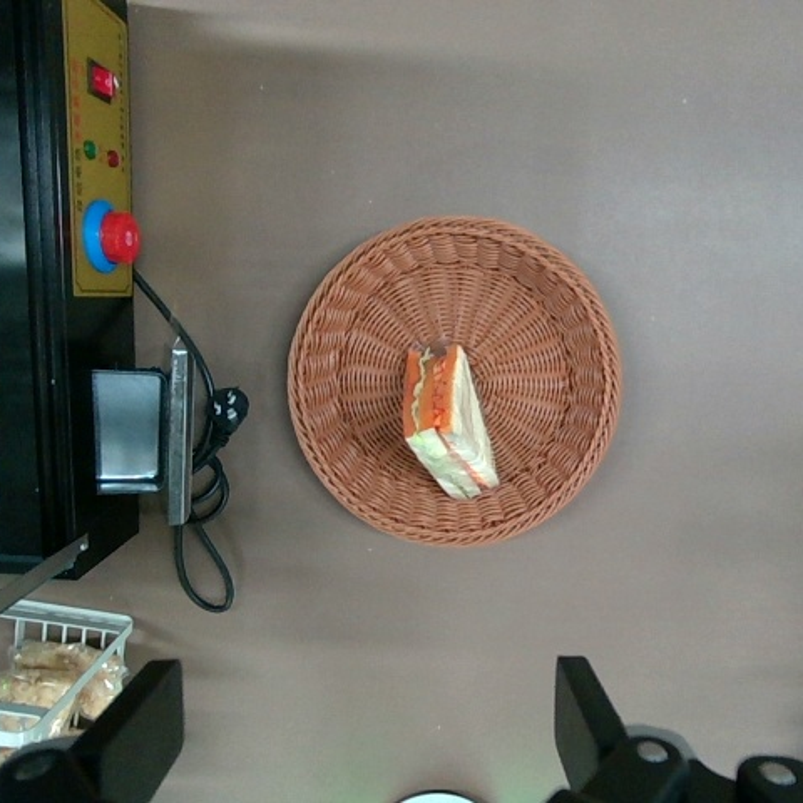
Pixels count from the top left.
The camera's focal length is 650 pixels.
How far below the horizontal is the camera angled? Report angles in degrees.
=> 80°
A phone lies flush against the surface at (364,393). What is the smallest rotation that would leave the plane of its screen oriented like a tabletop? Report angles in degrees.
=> 1°
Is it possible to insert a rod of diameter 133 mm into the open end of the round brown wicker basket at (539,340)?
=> yes
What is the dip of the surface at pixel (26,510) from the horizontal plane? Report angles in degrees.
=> 4°
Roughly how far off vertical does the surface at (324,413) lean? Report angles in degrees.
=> 35°
